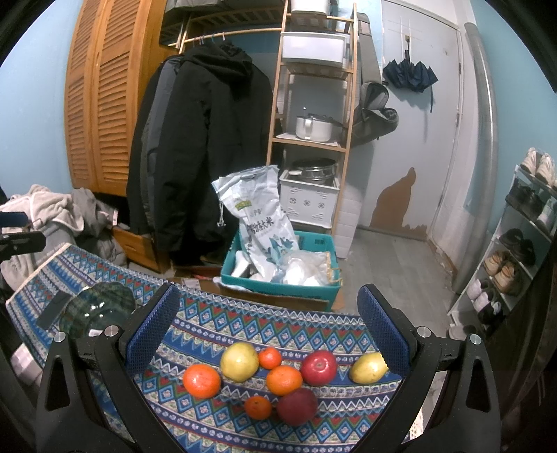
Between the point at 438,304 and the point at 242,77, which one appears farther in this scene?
the point at 438,304

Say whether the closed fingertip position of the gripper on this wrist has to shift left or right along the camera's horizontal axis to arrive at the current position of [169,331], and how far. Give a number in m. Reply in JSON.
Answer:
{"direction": "left", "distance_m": 0.215}

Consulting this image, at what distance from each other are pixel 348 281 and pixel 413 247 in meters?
0.804

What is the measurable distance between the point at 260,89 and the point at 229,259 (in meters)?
0.714

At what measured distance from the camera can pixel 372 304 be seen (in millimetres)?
91

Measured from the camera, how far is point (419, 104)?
3.538 feet

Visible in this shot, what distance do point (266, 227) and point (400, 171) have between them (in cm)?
125.2

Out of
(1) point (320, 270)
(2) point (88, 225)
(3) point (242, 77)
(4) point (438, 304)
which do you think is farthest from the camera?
(4) point (438, 304)

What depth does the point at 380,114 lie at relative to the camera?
0.617 m

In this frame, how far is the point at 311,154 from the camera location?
0.995 m

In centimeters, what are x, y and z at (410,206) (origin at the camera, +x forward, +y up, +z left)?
(145.4, 14.9, -113.0)

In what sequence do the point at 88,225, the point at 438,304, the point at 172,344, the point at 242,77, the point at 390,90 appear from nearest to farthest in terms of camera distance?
the point at 172,344 → the point at 242,77 → the point at 88,225 → the point at 438,304 → the point at 390,90

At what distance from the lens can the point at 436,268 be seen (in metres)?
1.199

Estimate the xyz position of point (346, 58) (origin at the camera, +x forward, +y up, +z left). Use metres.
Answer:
(0.542, 0.580, -0.266)

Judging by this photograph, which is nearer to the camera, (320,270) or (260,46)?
(320,270)

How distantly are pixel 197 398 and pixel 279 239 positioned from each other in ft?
1.765

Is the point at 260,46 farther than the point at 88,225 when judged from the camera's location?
Yes

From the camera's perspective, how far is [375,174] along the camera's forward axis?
1.427m

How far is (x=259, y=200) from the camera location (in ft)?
2.278

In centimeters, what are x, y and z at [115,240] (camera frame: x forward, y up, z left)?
(98.4, -8.3, 86.8)

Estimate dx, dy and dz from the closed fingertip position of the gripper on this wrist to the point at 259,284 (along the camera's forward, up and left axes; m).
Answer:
(0.460, -0.130, 0.029)

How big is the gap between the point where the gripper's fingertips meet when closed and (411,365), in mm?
93

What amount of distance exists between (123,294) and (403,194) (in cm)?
177.8

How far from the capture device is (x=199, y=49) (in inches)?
20.54

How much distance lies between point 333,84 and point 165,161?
82.2cm

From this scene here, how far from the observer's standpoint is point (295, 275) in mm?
626

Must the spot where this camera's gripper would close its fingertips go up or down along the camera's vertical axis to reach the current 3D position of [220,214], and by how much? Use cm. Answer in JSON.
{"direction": "up", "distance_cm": 7.3}
